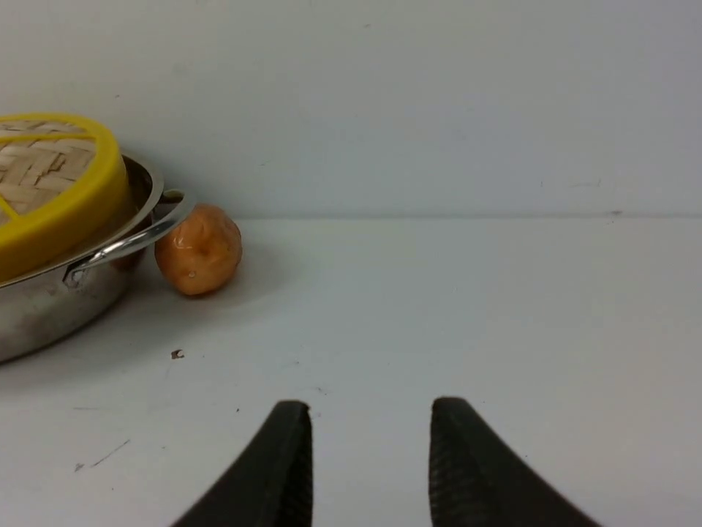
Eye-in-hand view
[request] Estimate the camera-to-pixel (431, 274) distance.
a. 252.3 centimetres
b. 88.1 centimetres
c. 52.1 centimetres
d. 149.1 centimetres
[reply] c
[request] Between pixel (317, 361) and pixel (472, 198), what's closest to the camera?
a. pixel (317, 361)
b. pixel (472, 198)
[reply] a
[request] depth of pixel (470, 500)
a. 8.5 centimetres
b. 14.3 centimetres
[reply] a
